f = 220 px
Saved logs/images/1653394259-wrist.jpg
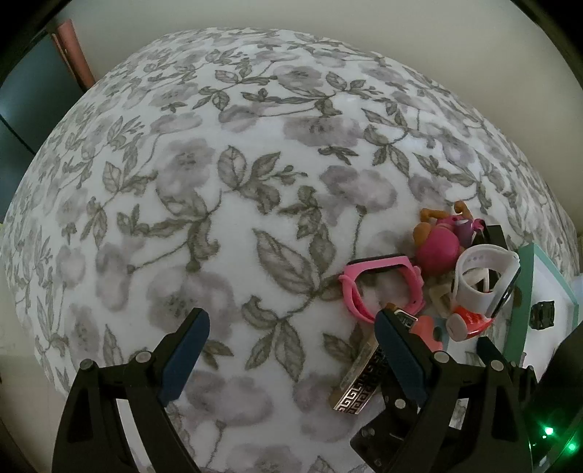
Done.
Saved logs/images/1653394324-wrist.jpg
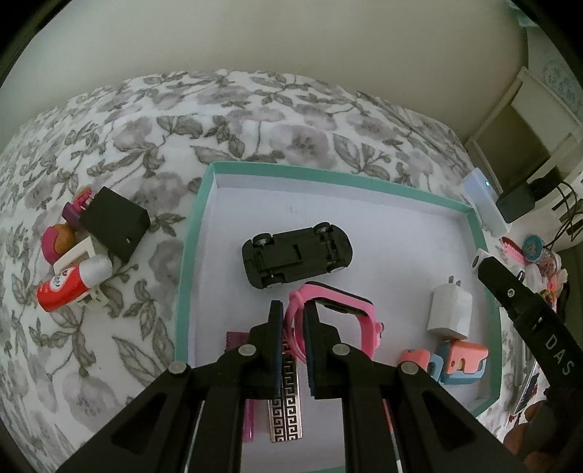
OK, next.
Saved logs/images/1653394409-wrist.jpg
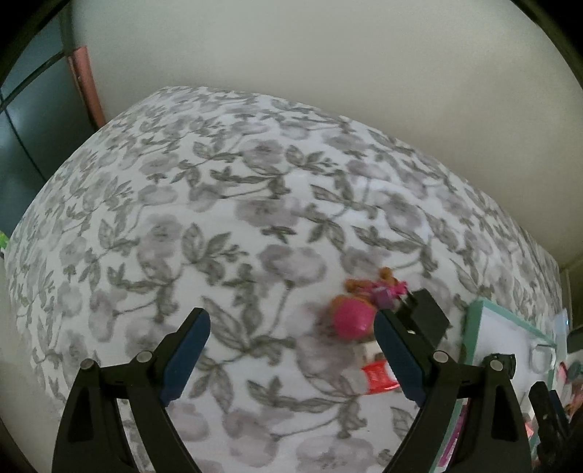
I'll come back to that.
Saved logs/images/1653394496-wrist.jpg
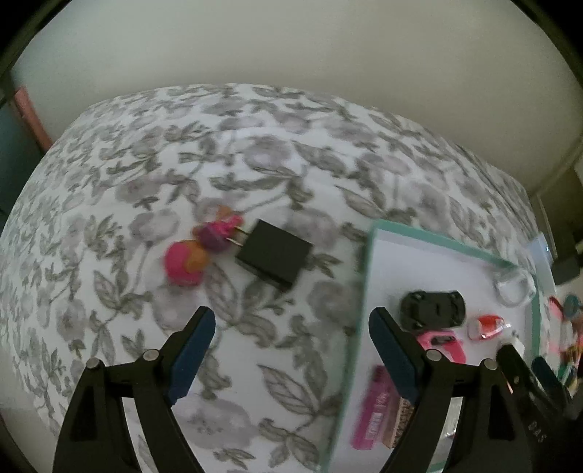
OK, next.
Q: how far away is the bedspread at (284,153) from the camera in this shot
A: 9.6in
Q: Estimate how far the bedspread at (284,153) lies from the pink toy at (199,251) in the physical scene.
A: 6.0in
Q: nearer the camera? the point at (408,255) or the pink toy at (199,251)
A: The pink toy at (199,251)
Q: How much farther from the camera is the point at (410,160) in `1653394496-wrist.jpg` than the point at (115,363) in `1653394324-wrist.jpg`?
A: 5.8in
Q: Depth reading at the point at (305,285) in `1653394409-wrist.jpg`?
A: 8.4in
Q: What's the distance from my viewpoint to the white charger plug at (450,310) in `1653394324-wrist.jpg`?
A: 5.7in
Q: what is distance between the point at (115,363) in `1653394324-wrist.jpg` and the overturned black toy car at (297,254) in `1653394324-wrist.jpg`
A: 6.4in
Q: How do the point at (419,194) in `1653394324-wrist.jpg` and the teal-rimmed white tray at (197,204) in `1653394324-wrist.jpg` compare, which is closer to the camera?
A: The teal-rimmed white tray at (197,204) in `1653394324-wrist.jpg`
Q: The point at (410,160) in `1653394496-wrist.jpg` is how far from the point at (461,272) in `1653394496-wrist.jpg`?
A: 6.5in
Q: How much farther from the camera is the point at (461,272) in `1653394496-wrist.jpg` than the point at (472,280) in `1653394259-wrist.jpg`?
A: 3.6in
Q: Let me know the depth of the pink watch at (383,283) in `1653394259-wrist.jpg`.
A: 6.1in
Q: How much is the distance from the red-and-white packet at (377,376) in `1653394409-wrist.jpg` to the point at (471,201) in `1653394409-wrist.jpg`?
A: 14.0in
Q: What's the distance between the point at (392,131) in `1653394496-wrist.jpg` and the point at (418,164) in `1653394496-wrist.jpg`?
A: 2.8in
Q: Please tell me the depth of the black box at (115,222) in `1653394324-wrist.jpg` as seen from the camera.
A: 5.0in
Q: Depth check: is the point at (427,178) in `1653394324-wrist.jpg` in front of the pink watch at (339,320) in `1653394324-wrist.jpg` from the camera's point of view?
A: No
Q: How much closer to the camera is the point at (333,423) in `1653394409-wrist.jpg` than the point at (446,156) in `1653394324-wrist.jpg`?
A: 5.2in
